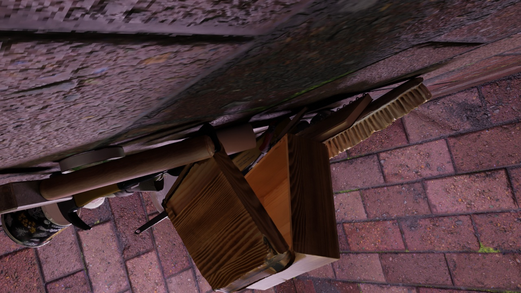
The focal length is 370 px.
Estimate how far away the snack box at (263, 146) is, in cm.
89.4
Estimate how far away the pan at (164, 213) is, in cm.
98.0
